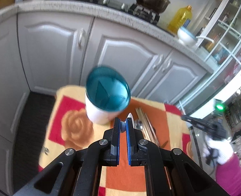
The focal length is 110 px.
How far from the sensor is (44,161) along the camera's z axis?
0.20 m

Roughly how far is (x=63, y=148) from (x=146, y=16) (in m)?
0.82

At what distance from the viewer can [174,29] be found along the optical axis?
2.512ft

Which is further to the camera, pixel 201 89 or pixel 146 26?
pixel 201 89

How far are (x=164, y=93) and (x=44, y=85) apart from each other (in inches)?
37.56

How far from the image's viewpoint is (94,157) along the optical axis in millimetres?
62

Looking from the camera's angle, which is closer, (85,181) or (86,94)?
(85,181)

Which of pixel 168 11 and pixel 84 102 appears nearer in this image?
pixel 84 102

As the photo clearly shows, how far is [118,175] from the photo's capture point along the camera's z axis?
25.9 cm

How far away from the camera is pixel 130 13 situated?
0.43 meters

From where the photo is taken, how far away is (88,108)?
279 mm

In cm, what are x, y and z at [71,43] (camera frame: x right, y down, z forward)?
(-24.8, -26.9, 45.7)

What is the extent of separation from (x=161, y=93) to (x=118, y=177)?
74.3cm

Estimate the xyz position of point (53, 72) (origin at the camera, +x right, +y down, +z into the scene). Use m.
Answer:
(-0.432, -0.157, 0.594)

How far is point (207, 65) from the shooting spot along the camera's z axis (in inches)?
22.63

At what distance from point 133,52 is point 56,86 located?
22.64 inches

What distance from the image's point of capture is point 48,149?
228 millimetres
